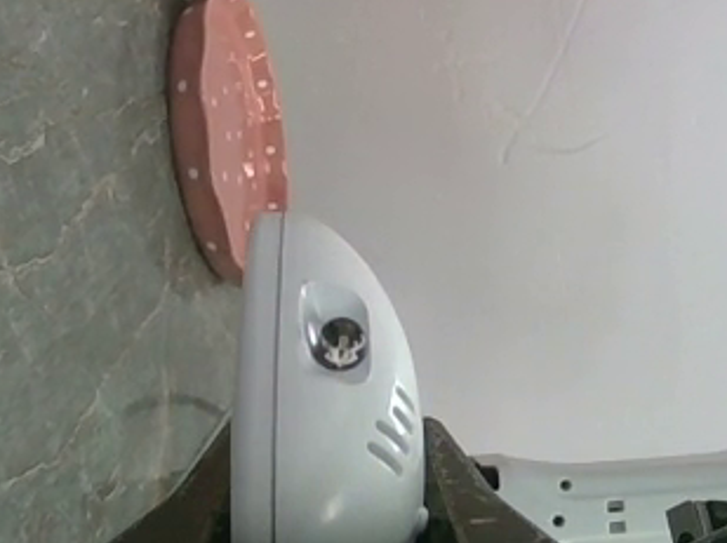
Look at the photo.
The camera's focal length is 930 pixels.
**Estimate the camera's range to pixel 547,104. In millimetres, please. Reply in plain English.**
Its depth is about 735mm.

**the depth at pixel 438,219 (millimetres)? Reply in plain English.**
Close to 770mm.

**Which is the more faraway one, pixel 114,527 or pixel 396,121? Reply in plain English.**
Looks like pixel 396,121.

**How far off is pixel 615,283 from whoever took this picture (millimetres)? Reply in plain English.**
Roughly 771mm from the viewpoint.

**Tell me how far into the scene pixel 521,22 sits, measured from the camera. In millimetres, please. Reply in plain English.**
Depth: 720mm.

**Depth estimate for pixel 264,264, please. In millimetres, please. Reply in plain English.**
Maybe 104mm.

